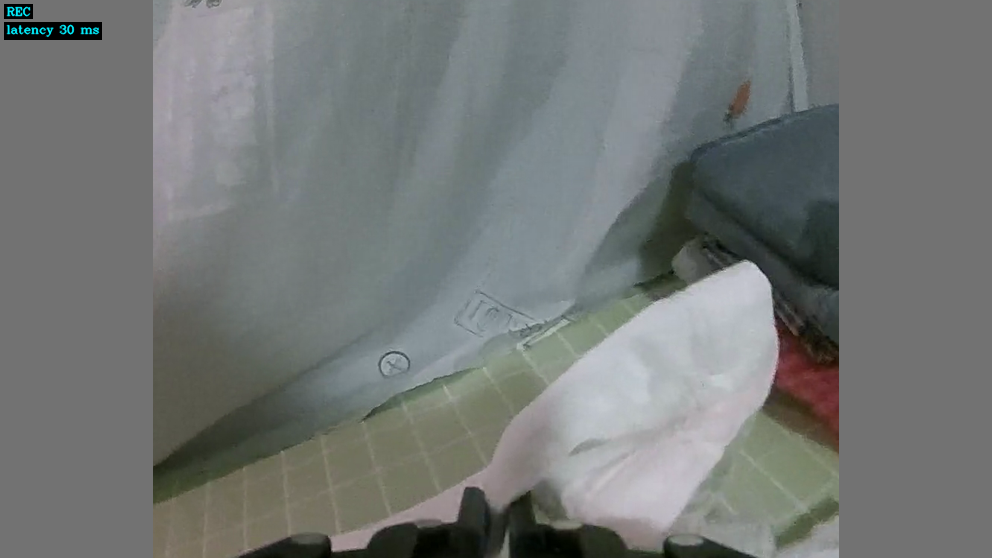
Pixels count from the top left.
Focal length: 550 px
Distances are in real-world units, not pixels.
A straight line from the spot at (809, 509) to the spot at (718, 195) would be 9.2 inches long.
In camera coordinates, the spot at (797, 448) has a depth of 12.0 inches.
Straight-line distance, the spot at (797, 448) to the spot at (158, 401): 18.1 inches.
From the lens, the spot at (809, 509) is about 10.2 inches away.
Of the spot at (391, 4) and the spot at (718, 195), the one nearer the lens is the spot at (391, 4).
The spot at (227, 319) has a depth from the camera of 13.9 inches.
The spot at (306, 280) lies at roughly 13.9 inches from the camera.
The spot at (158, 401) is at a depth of 14.3 inches.
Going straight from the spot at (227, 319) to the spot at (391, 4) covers 9.3 inches.
